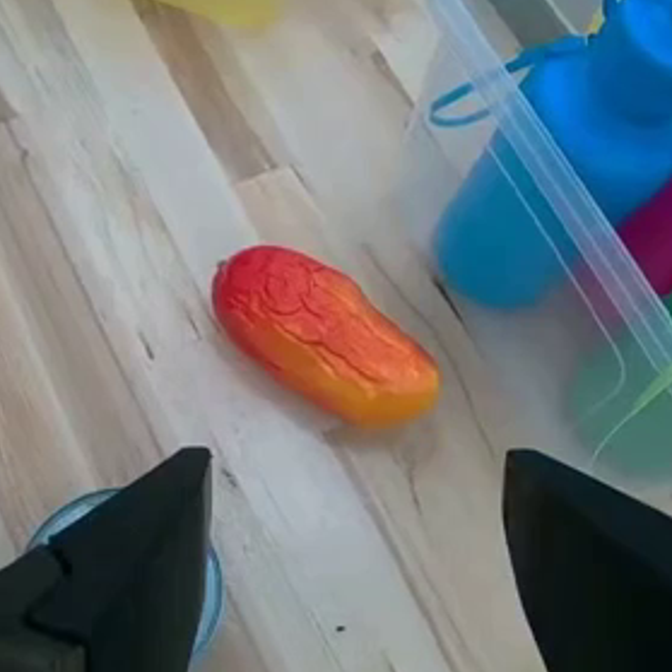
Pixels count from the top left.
| the orange-red pepper at column 297, row 316 span across | 0.06 meters |
| length of the orange-red pepper at column 297, row 316 | 0.11 meters |
| the orange-red pepper at column 297, row 316 depth from viewpoint | 0.36 meters |
